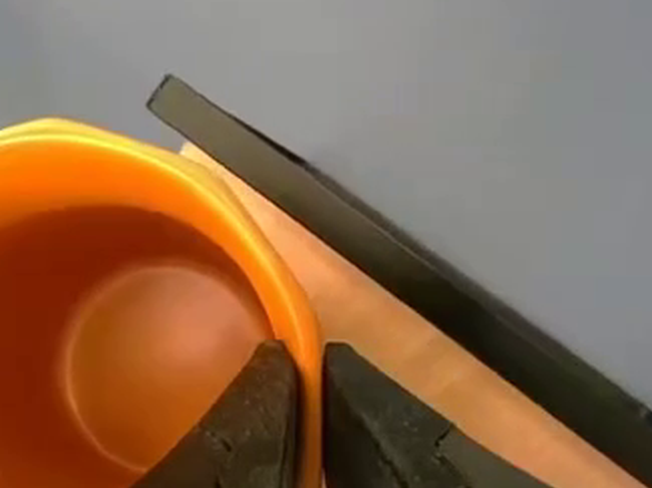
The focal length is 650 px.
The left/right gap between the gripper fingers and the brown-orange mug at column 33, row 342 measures 5.8 centimeters to the left.
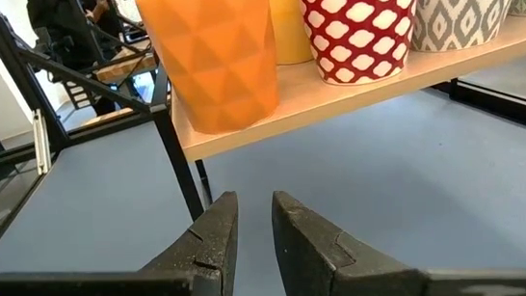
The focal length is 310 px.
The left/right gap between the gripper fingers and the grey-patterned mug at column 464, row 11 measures 15.8 centimeters to the right.
